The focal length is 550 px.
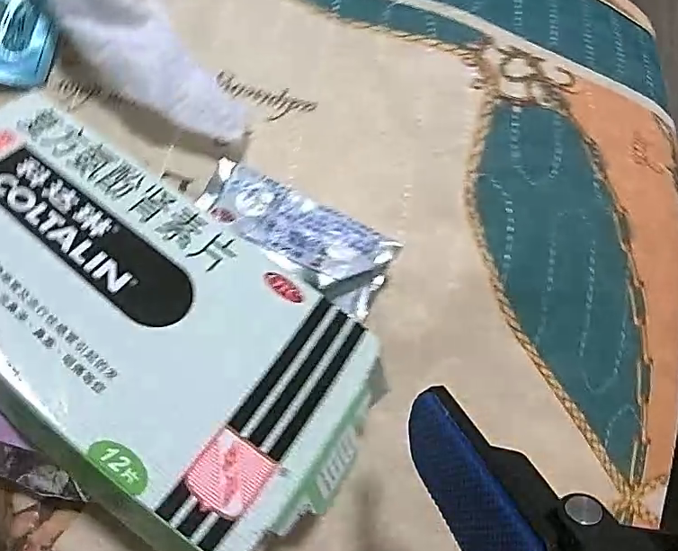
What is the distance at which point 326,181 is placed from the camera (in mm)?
171

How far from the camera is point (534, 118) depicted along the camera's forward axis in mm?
200

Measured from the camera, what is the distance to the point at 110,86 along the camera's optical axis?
0.510ft

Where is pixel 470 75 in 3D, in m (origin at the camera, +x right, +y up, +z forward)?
(0.053, 0.074, 0.198)

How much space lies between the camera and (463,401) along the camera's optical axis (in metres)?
0.166

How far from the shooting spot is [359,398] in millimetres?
129

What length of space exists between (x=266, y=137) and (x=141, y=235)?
0.061 m

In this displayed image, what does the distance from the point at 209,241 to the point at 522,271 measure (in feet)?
0.352

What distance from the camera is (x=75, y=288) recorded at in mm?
112

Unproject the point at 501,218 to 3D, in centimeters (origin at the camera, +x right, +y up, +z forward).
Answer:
(5.7, 1.8, 18.4)

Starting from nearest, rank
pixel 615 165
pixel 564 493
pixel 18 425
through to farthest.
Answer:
pixel 18 425 < pixel 564 493 < pixel 615 165

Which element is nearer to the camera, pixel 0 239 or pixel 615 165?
pixel 0 239

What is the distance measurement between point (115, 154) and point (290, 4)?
0.095 meters

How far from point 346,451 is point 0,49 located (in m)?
0.165

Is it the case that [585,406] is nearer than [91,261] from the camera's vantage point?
No

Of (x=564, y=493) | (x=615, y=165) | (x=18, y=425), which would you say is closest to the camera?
(x=18, y=425)

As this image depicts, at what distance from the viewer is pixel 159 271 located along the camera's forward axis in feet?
0.402

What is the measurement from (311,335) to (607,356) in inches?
4.68

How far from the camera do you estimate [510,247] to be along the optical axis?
0.183 meters

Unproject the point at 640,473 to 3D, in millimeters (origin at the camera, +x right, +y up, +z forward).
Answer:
(117, -71, 174)

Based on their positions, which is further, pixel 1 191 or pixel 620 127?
pixel 620 127

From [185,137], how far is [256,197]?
0.107 ft

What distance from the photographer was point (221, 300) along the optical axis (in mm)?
125
